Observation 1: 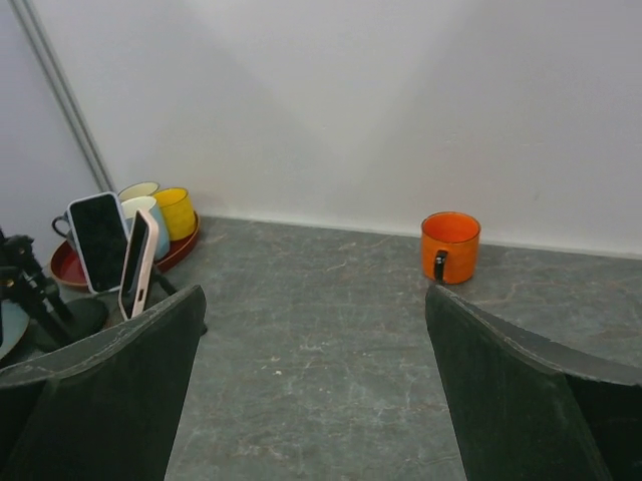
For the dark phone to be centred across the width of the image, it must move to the right.
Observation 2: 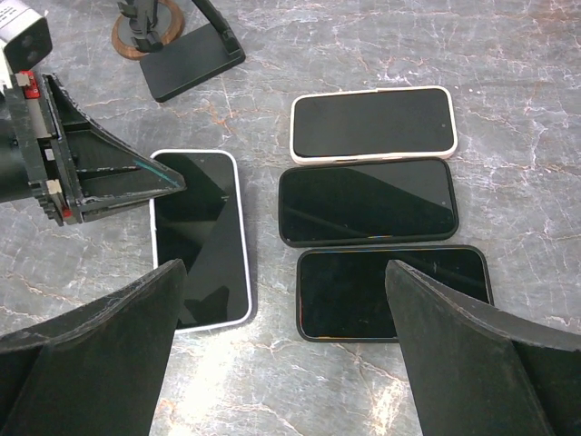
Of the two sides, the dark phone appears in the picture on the right.
